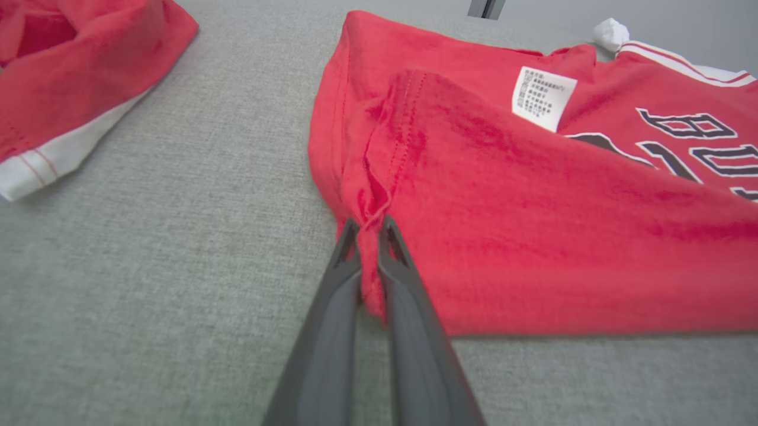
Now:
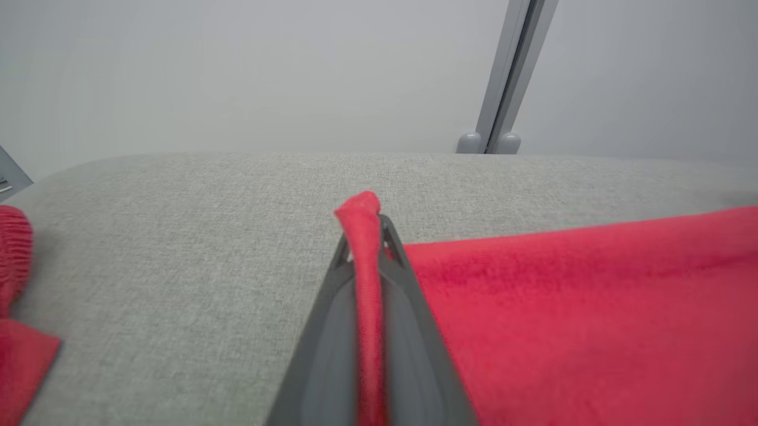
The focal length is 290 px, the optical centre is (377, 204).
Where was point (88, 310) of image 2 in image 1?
[209, 22]
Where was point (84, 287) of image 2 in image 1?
[201, 16]
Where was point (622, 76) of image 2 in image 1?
out of view
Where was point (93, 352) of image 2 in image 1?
[220, 32]
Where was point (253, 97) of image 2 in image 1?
out of view
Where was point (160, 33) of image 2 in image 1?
out of view
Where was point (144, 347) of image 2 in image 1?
[250, 32]
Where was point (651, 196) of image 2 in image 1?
[557, 31]
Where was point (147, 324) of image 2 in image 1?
[249, 27]
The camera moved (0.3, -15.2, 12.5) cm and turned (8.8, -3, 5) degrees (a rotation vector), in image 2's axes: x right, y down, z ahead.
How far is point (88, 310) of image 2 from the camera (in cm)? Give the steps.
In image 1: (209, 22)
Lens distortion: too large to triangulate
Depth by eye ≈ 13.3 cm
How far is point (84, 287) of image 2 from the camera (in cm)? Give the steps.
In image 1: (201, 16)
Lens distortion: too large to triangulate
Depth by eye ≈ 14.3 cm
